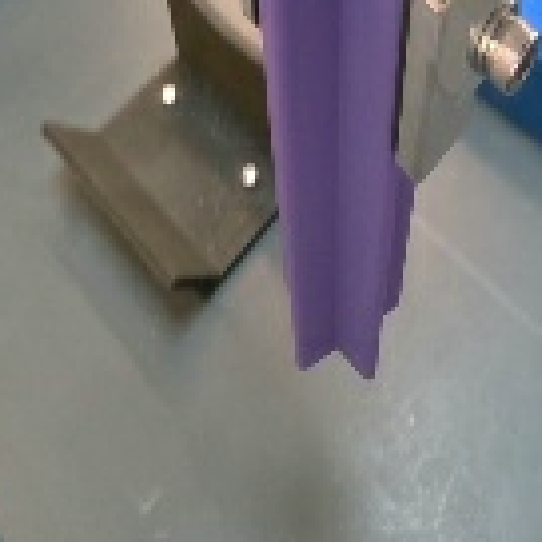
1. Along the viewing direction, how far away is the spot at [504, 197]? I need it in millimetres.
Somewhere near 367 millimetres.
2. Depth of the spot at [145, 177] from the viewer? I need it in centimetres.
I'd say 38.5 centimetres.
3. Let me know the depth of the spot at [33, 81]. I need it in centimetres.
I'd say 43.3 centimetres.
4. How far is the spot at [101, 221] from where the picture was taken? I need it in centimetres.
The spot at [101, 221] sits about 38.4 centimetres away.
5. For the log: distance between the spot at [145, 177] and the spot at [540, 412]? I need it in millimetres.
I get 246 millimetres.
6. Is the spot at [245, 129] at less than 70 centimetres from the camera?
yes
